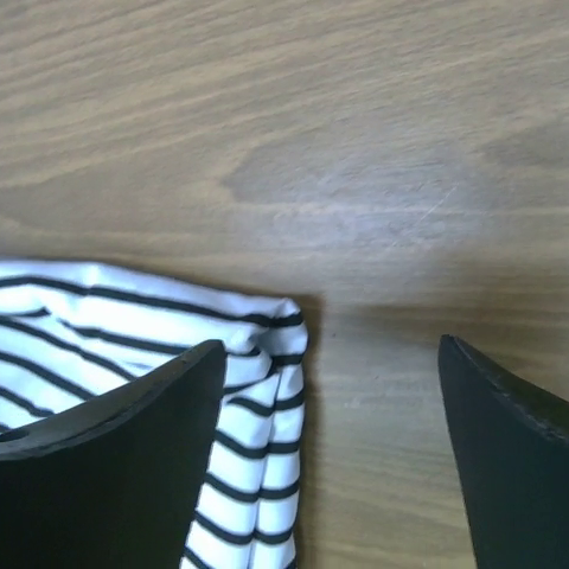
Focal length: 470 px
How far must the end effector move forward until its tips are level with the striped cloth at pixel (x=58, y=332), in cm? 5.2
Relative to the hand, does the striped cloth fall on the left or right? left
